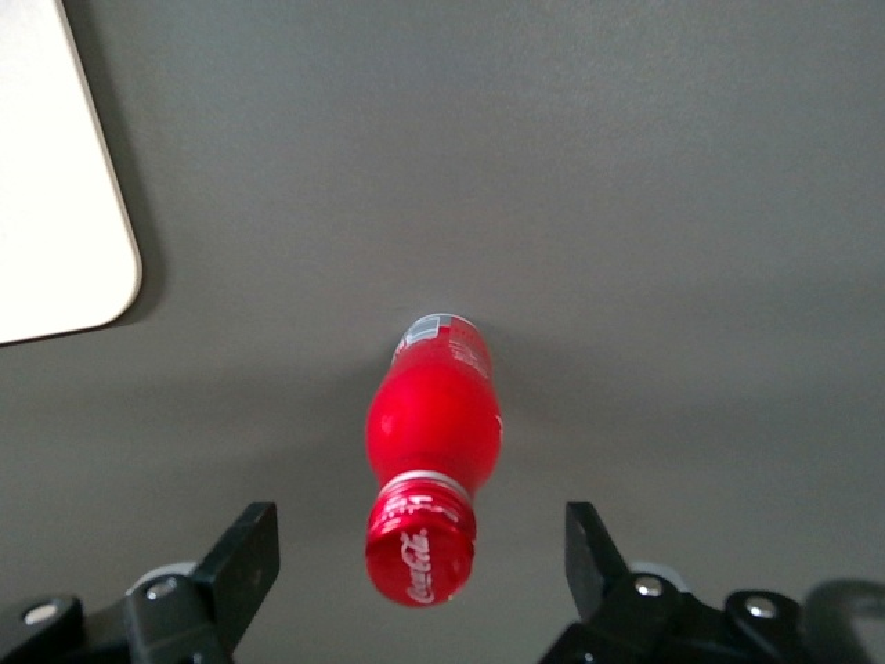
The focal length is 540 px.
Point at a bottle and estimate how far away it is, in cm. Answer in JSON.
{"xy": [434, 415], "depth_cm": 16.8}
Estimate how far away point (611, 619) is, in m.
0.088
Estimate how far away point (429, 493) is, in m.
0.132
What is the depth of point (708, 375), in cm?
30.9
